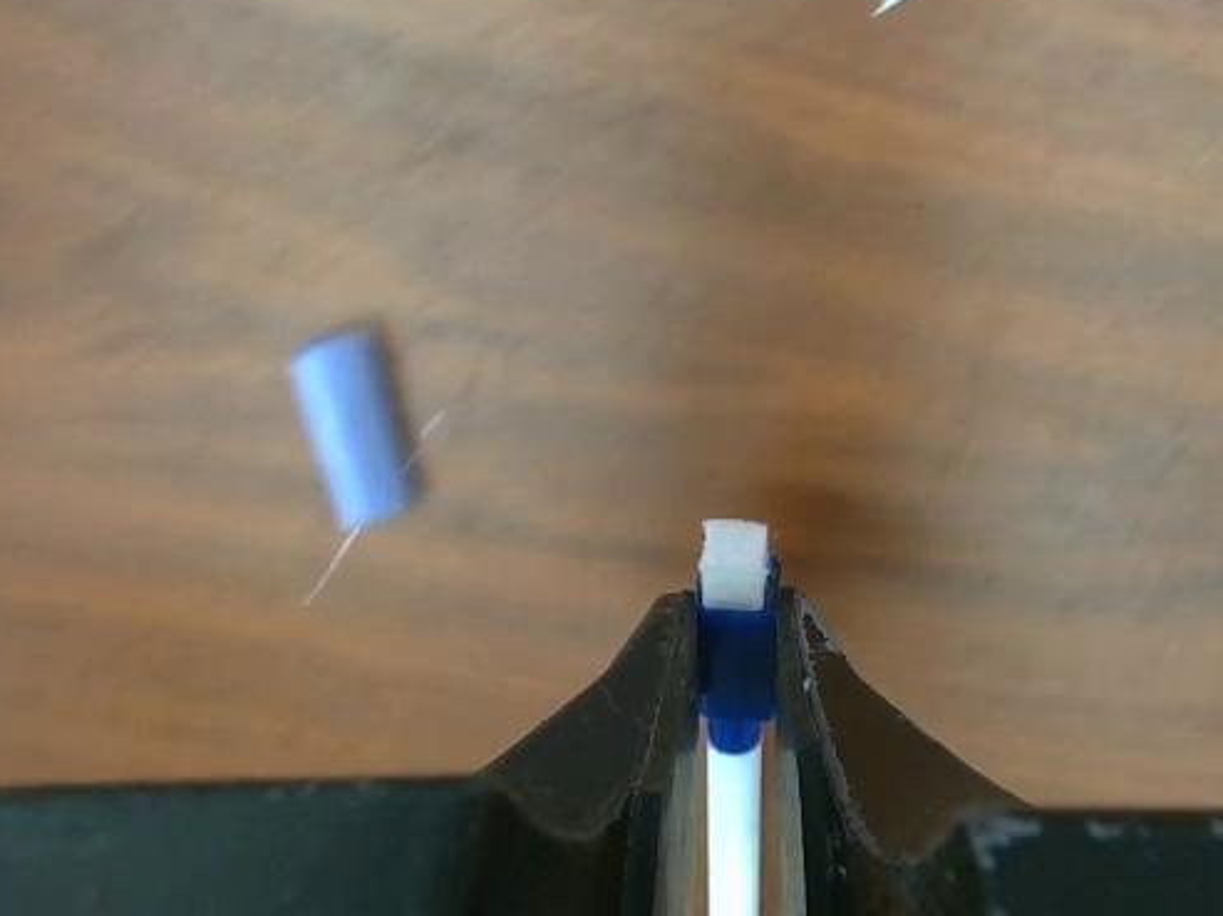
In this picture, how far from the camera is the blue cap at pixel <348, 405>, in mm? 158 mm
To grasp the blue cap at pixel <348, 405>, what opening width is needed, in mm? 15 mm
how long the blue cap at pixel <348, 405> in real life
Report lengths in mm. 31 mm
